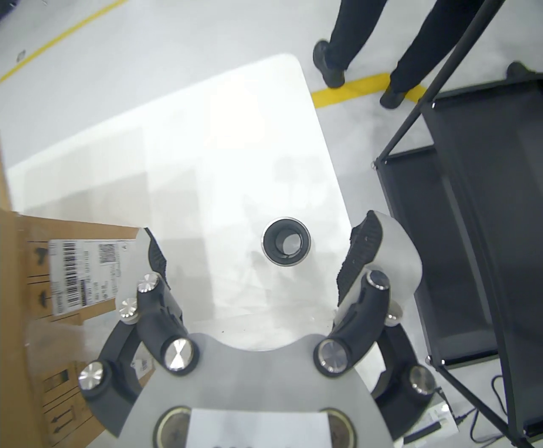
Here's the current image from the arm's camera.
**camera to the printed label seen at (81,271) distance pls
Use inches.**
That's 8.7 in.

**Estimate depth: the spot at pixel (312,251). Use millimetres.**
The spot at pixel (312,251) sits about 269 mm away.

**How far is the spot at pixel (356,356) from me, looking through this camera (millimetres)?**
Close to 61 mm.

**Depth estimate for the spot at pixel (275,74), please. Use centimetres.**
I'd say 31.1 cm.

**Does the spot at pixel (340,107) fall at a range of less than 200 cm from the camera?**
Yes.

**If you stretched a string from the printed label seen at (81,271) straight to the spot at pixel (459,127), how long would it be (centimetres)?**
Around 75.7 cm.

